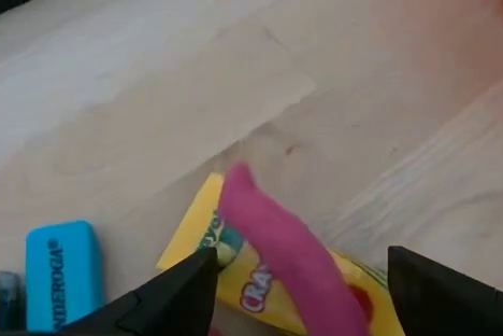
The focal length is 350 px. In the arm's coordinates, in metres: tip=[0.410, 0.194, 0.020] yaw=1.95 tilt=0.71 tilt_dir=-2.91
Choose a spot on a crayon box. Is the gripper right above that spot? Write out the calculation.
Crayon box: pixel (243, 282)
Going straight down, the gripper lands at: (300, 258)
Gap right in the picture ≈ -0.018 m
Gap up in the picture ≈ -0.007 m
Picture right, in the arm's axes = (cos(yaw), sin(yaw)) = (cos(1.95), sin(1.95)) = (-0.370, 0.929)
Picture up, in the arm's axes = (-sin(yaw), cos(yaw)) = (-0.929, -0.370)
Move = gap right * picture right + gap up * picture up = -0.018 * (-0.370, 0.929) + (-0.007) * (-0.929, -0.370) = (0.013, -0.014) m
Target = tip + move = (0.410, 0.194) + (0.013, -0.014) = (0.423, 0.180) m
Distance to move = sqrt(0.013^2 + (-0.014)^2) = 0.019 m
Lined up (within 0.02 m)? 0.019 < 0.02, so yes
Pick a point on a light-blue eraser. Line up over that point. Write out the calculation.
Light-blue eraser: pixel (58, 274)
Going straight down, the gripper lands at: (300, 258)
Gap right in the picture ≈ -0.076 m
Gap up in the picture ≈ -0.004 m
Picture right, in the arm's axes = (cos(yaw), sin(yaw)) = (cos(1.95), sin(1.95)) = (-0.370, 0.929)
Picture up, in the arm's axes = (-sin(yaw), cos(yaw)) = (-0.929, -0.370)
Move = gap right * picture right + gap up * picture up = -0.076 * (-0.370, 0.929) + (-0.004) * (-0.929, -0.370) = (0.032, -0.069) m
Target = tip + move = (0.410, 0.194) + (0.032, -0.069) = (0.442, 0.125) m
Distance to move = sqrt(0.032^2 + (-0.069)^2) = 0.076 m
Lined up before the move (within 0.02 m)? 0.076 >= 0.02, so no
